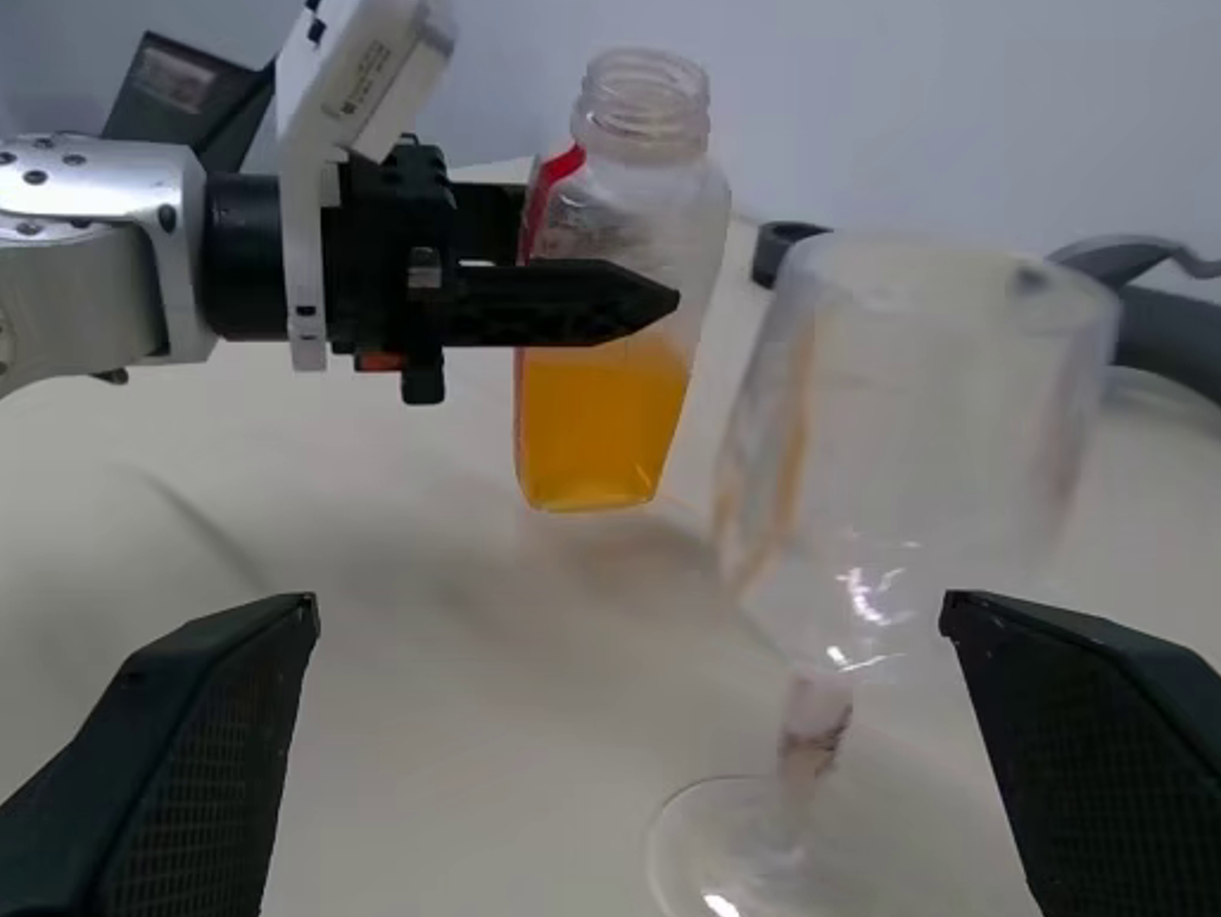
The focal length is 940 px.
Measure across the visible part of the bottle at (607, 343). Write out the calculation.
True size ≈ 16.4 cm
Edge pixels: (584, 510), (650, 51)
Size in pixels = √((650 - 584)² + (510 - 51)²) = 464 px
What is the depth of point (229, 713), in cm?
7.6
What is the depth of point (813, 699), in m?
0.21
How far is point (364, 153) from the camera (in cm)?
25.0
